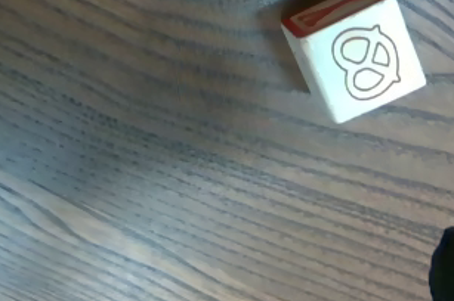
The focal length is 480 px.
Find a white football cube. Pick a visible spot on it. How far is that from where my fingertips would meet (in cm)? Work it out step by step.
Where the fingertips would meet: at (171, 254), depth ≈ 9.5 cm
White football cube: at (346, 34), depth ≈ 13.8 cm
Ahead = object depth - fingertip depth = 13.8 - 9.5 = 4.3 cm
Right of the fingertips ≈ 5.0 cm
Down from the fingertips ≈ -4.8 cm
Straight-line distance = √(ahead² + right² + down²) = √(4.3² + 5.0² + (-4.8)²) = 8.2 cm
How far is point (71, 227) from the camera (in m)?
0.195
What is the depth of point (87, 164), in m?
0.186
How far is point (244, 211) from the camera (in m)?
0.193
